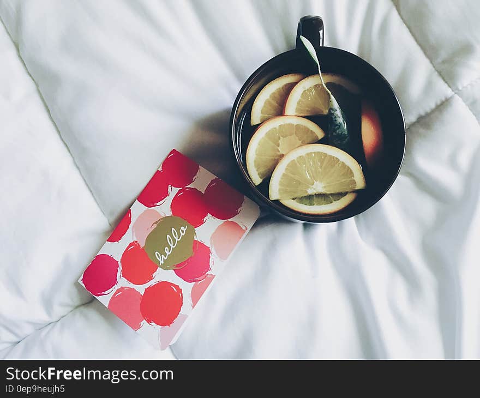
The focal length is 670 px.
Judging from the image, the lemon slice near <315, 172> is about sixty millimetres long.
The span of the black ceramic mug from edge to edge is one hundred seventeen millimetres.
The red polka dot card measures seventy-six millimetres across.
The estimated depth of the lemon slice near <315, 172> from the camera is four hundred forty-four millimetres.
